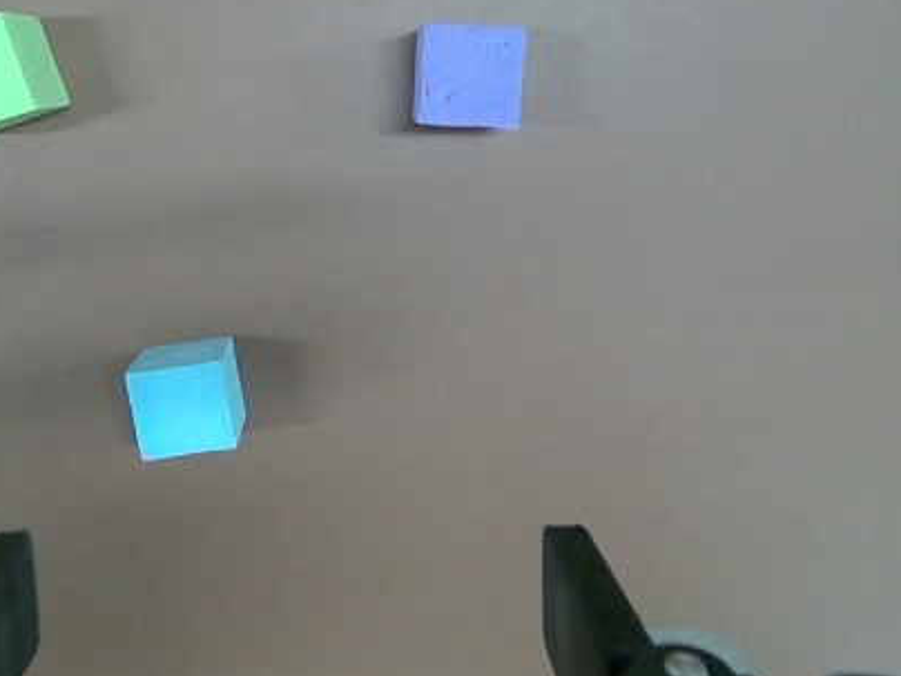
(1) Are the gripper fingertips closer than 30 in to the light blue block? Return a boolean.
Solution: true
